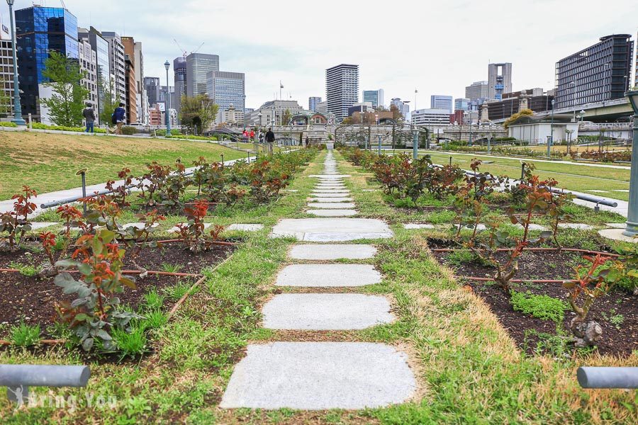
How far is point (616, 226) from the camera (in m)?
6.570
